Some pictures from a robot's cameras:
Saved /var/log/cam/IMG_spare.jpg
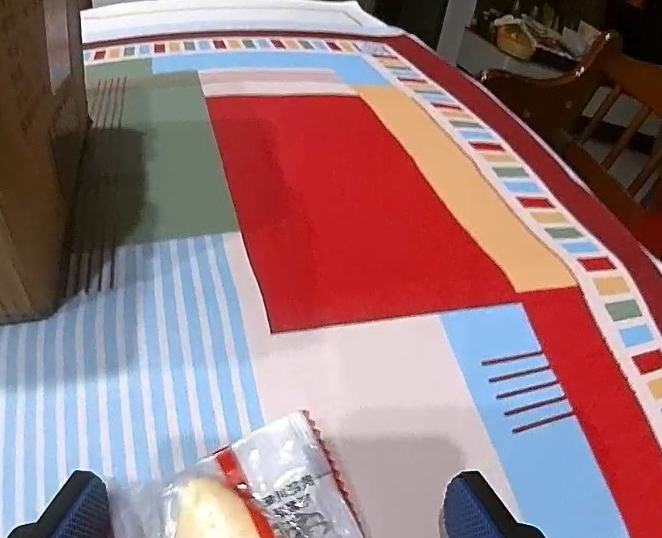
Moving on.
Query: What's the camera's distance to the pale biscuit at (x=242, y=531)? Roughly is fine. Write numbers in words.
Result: Four inches
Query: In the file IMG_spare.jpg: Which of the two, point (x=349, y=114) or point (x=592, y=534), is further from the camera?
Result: Point (x=349, y=114)
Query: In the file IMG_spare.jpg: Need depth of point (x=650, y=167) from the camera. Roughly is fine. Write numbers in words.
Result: Twenty inches
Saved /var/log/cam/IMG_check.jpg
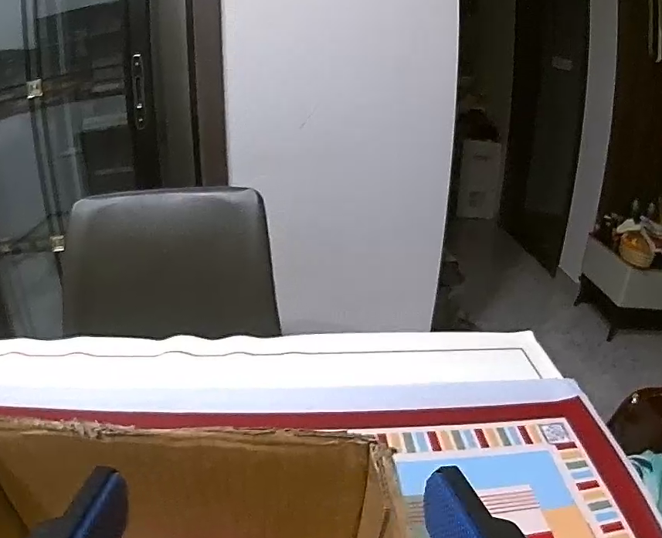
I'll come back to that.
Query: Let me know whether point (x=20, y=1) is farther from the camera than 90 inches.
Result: No
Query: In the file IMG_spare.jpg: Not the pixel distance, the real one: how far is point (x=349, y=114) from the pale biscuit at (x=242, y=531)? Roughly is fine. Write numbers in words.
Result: Ten inches
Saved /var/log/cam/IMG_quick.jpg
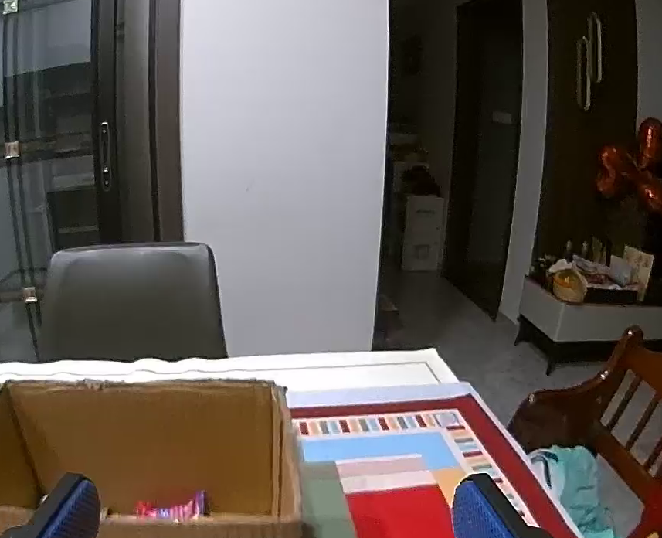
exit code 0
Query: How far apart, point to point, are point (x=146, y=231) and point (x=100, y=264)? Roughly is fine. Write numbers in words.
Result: Twenty-two inches
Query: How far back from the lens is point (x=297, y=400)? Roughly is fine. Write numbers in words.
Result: Twenty-three inches
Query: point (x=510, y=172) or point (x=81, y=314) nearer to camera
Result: Point (x=81, y=314)
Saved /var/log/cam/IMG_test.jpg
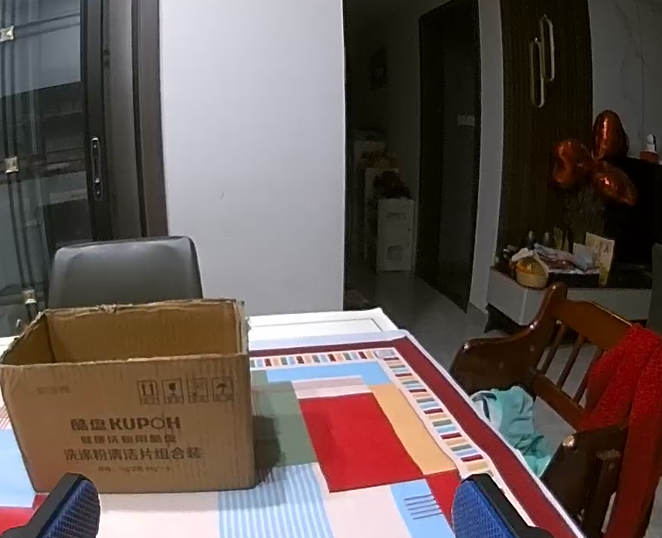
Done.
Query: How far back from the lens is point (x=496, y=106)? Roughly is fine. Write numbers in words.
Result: Ninety-nine inches
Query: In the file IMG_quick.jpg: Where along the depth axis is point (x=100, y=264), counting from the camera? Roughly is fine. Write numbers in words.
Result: Thirty-five inches
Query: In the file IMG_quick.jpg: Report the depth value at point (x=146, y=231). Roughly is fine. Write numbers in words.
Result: Fifty-six inches
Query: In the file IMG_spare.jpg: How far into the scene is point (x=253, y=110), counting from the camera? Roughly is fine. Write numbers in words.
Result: Eleven inches
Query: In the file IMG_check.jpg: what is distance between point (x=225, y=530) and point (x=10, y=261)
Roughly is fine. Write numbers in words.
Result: Sixty-one inches
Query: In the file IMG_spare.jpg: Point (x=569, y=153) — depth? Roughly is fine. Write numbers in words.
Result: Twenty-five inches
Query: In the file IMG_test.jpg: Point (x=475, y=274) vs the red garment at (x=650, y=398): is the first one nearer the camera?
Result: No
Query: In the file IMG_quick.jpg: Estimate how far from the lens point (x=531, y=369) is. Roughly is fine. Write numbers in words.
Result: Eighty-eight inches
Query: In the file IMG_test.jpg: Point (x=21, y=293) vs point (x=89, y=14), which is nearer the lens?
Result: Point (x=89, y=14)
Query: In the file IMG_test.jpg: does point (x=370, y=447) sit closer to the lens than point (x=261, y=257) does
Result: Yes
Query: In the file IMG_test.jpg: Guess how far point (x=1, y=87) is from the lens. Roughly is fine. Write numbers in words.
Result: Fifty-two inches
